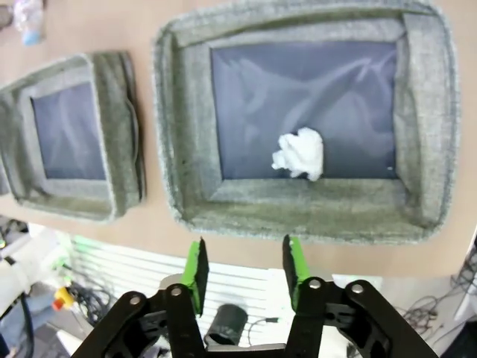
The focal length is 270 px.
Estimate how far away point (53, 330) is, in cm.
256.6
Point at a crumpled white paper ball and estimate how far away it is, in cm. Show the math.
Pixel: (299, 154)
Endpoints: (296, 176), (300, 129)
Size in pixels = sqrt((300 - 296)^2 + (176 - 129)^2) = 47 px
True size ≈ 5.1 cm
Depth = focal length * true size / size in pixels = 270 * 5.1 / 47 = 29.3 cm
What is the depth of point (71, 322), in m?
2.351
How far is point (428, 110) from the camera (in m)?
0.195
